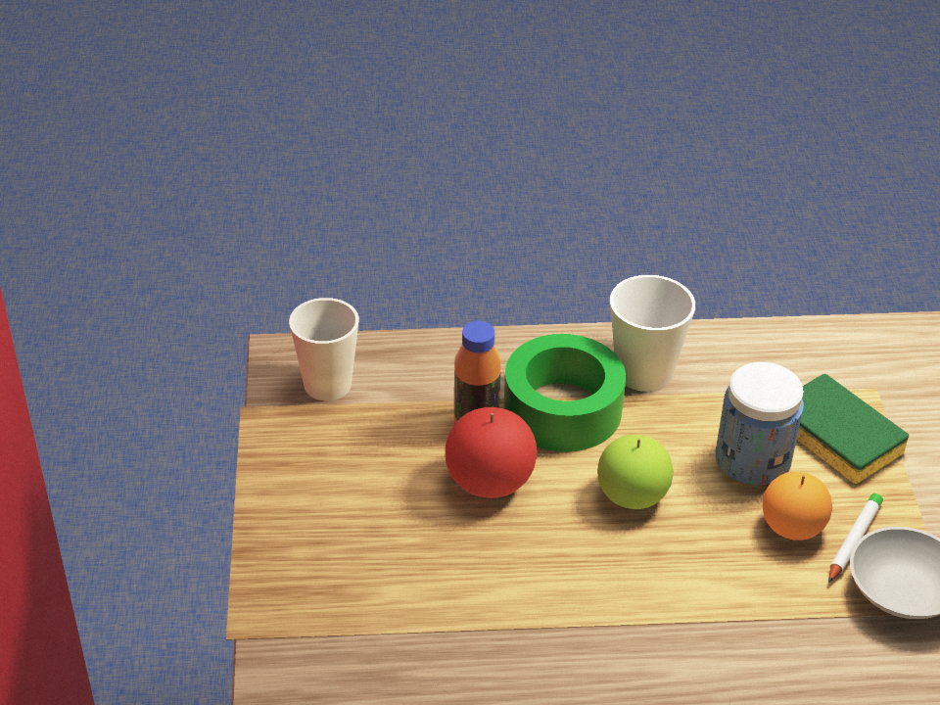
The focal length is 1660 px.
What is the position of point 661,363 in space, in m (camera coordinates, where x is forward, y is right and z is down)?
(1.605, 0.185, 0.011)

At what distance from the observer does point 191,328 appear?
2834 millimetres

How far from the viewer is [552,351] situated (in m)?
1.610

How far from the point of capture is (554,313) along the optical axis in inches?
113.32

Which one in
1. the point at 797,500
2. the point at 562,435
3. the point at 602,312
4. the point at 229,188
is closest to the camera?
the point at 797,500

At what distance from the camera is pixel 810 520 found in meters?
1.456

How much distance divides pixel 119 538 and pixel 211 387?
0.345 meters

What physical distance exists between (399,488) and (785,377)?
1.205 feet

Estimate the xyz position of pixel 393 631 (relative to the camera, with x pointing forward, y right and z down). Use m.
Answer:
(1.408, -0.065, 0.237)

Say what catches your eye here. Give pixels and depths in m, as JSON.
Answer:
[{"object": "cup", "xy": [647, 346], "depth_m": 1.583}]

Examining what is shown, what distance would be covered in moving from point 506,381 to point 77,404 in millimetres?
1307

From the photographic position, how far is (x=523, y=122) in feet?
10.865

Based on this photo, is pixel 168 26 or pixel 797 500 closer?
pixel 797 500

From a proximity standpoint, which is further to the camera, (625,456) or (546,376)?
(546,376)

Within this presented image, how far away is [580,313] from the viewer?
2879 mm

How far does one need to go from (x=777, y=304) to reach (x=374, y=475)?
1516mm

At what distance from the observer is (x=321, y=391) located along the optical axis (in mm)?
1607

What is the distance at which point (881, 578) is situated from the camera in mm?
1455
